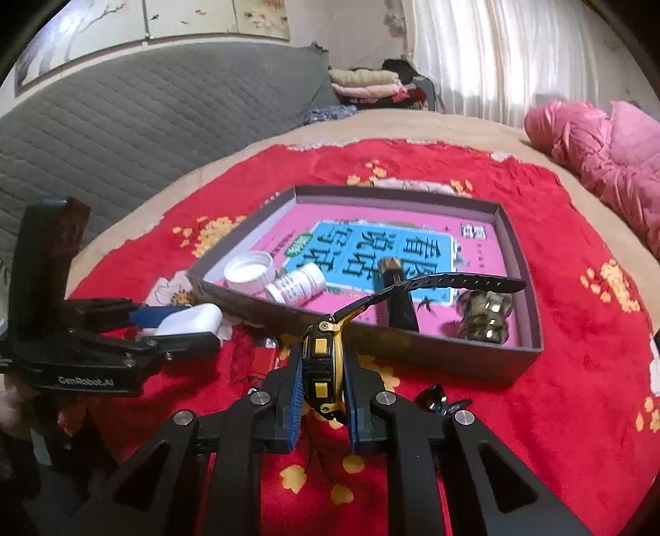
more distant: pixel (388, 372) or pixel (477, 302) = pixel (388, 372)
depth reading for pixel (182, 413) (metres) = 0.063
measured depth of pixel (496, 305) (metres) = 0.136
